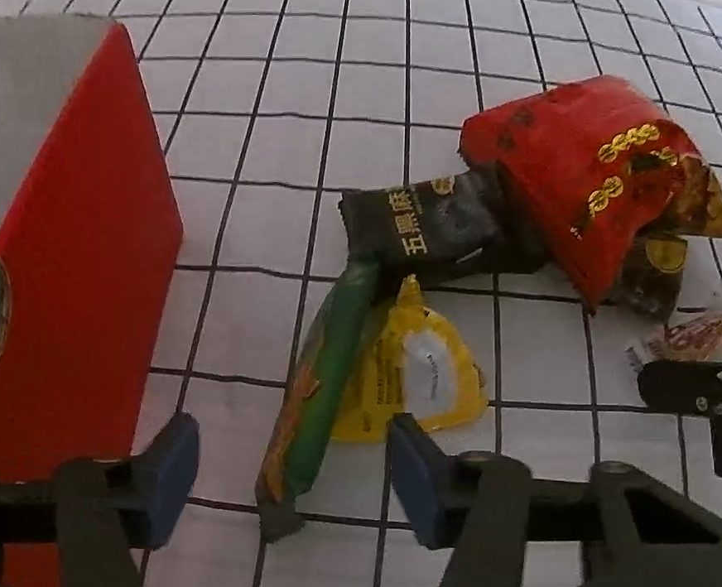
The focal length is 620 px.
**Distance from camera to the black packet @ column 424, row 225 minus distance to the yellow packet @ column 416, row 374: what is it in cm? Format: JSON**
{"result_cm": 4.0}

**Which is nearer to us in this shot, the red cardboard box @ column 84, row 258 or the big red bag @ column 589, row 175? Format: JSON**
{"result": "red cardboard box"}

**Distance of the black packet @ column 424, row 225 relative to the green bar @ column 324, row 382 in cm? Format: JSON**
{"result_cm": 8.3}

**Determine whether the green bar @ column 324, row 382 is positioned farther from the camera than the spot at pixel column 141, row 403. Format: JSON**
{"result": false}

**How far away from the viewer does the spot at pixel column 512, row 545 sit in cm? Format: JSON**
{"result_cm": 7.3}

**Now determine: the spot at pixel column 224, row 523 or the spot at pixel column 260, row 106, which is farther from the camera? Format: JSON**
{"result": "spot at pixel column 260, row 106"}

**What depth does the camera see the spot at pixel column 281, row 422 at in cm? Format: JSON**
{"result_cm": 18.3}

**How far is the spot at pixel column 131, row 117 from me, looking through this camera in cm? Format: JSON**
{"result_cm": 18.1}

